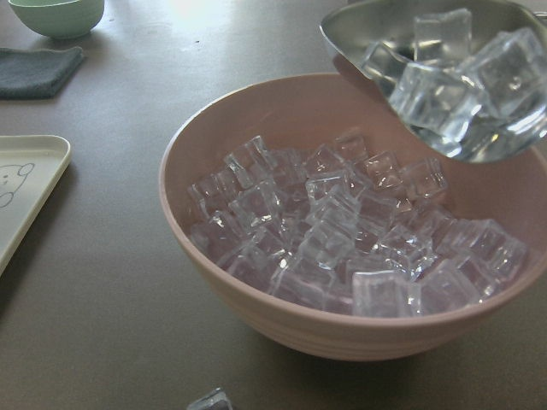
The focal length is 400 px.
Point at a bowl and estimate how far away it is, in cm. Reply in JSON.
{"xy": [301, 111], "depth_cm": 28.6}
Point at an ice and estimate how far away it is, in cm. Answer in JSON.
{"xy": [217, 395], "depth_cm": 21.5}
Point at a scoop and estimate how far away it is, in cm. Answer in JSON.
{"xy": [361, 23], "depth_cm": 22.8}
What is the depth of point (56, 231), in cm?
30.8
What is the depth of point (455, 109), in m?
0.159
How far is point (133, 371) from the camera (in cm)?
22.7
